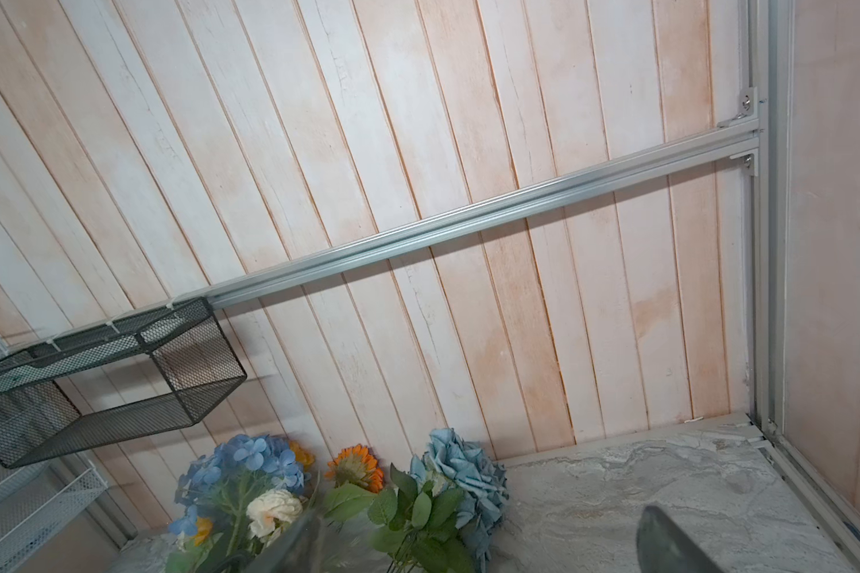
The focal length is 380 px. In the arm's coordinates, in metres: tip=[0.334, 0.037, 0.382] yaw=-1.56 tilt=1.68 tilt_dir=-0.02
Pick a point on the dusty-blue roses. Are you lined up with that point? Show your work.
Dusty-blue roses: pixel (466, 479)
Spot straight below the gripper: below the image
Offset right in the image ≈ -0.092 m
Offset up in the image ≈ 0.317 m
Image right, in the arm's axes = (cos(yaw), sin(yaw)) = (cos(-1.56), sin(-1.56)) = (0.011, -1.000)
Image up, in the arm's axes = (-sin(yaw), cos(yaw)) = (1.000, 0.011)
Move = offset right · image right + offset up · image up = -0.092 · (0.011, -1.000) + 0.317 · (1.000, 0.011) = (0.316, 0.095) m
Target = tip + move = (0.334, 0.037) + (0.316, 0.095) = (0.650, 0.132) m
Length of the move = √(0.316² + 0.095²) = 0.330 m
Lined up (within 0.02 m)? 0.330 ≥ 0.02, so no
